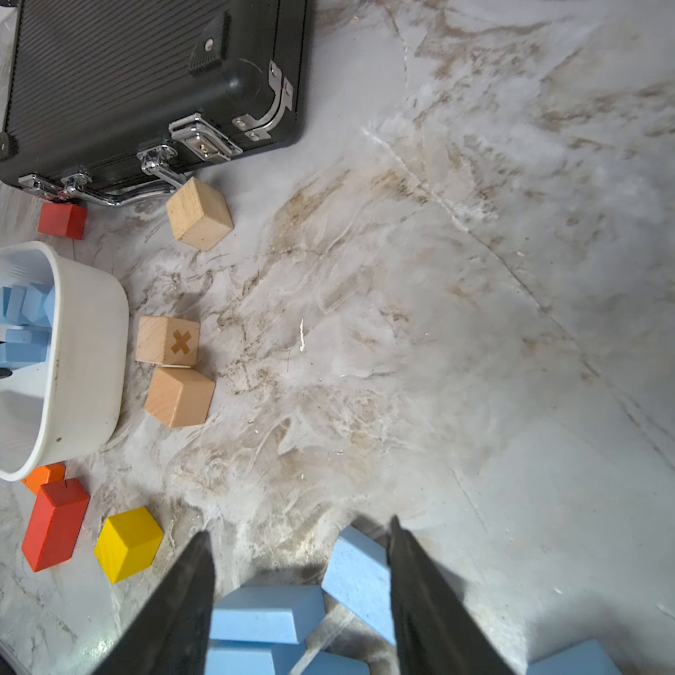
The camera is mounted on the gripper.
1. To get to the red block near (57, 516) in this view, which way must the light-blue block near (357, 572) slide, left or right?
left
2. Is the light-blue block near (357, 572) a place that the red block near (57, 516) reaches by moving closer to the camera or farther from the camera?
closer
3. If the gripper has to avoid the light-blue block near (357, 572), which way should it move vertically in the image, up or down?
up
